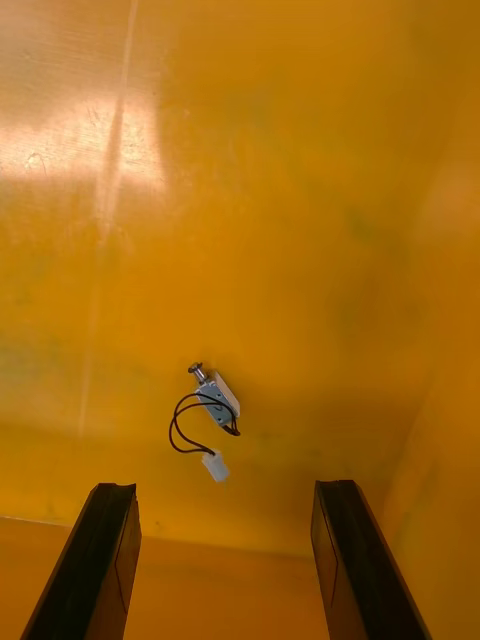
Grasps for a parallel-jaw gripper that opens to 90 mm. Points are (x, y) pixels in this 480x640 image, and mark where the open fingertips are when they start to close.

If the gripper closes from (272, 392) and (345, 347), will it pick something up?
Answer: No

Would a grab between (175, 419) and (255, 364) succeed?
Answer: Yes

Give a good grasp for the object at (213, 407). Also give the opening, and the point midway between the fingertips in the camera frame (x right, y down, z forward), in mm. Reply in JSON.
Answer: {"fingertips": [[184, 418], [251, 373]], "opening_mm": 36, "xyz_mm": [-6, 37, 171]}

